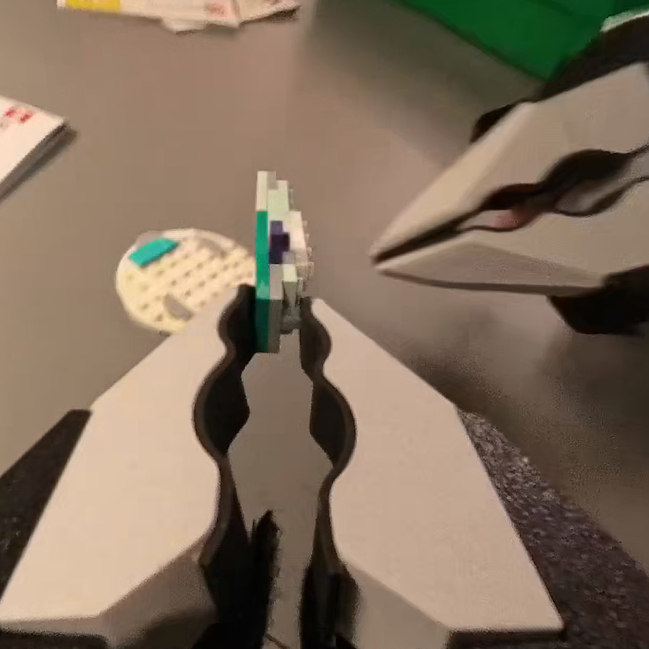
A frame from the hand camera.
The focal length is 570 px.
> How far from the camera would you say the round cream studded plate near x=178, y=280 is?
9.4 in
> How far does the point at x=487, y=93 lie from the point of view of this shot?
18.5 in
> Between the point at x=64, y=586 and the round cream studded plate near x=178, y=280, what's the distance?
7.2 in
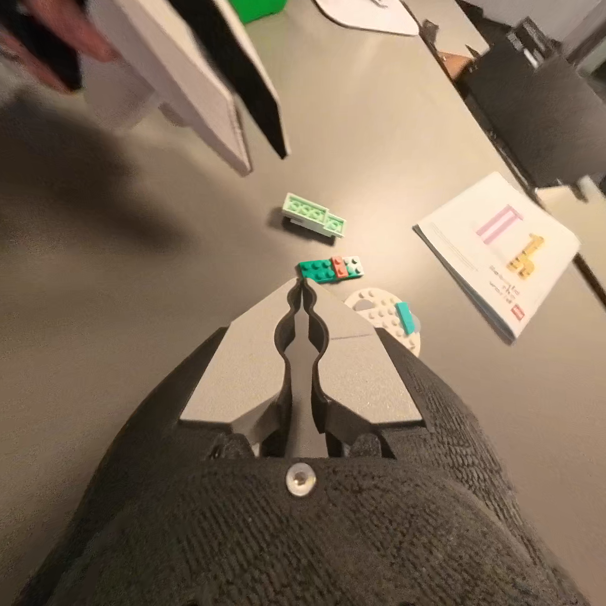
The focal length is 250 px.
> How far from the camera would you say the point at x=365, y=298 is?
7.1 in
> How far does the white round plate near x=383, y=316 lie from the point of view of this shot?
6.9 in
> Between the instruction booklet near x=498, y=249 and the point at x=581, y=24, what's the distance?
217.7 in
